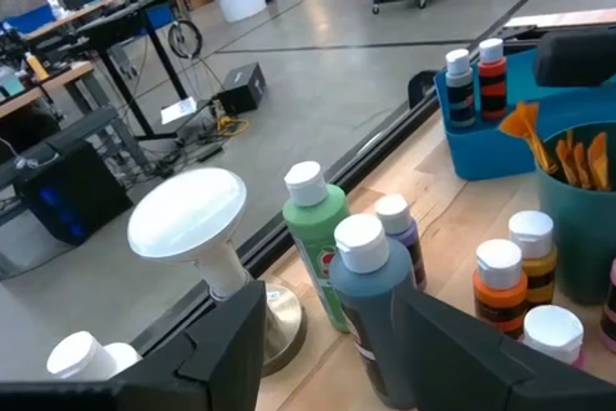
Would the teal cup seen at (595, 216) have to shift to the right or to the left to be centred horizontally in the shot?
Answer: left
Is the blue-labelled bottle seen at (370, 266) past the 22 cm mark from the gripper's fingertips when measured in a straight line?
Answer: no
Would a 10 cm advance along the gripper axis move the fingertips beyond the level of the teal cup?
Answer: no
